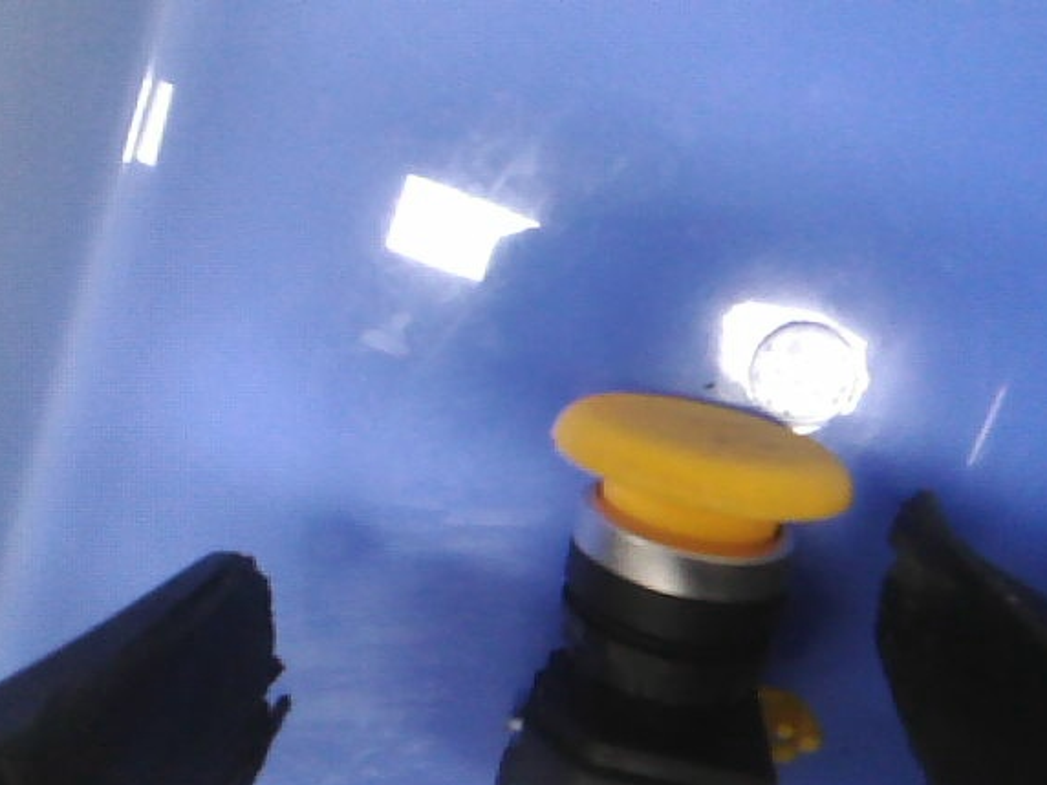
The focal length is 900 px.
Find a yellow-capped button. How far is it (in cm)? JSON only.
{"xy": [703, 476], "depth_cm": 10.7}
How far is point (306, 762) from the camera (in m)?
0.153
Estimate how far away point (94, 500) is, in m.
0.150
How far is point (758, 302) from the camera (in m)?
0.139
